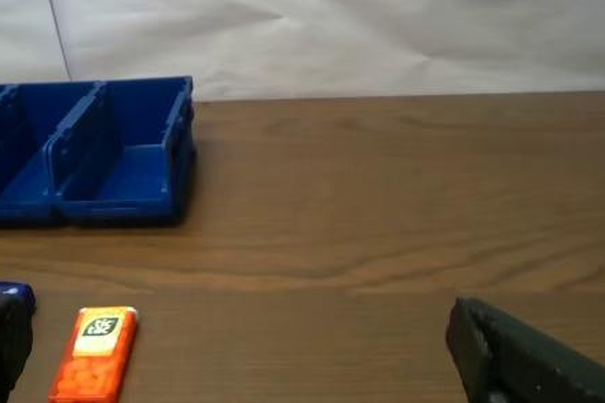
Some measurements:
- How far left/right, up/down and in/out from the fingertips is the loose orange box at (92, 352)?
- 94 mm left / 157 mm down / 109 mm forward.
- The tray at (124, 186) sideways from the fingers: how far?
- 120 mm left.
- How far in front of the tool tip does the tray at (124, 186) sit along the gripper's pointing direction, ignoring sideways offset?
- 293 mm.
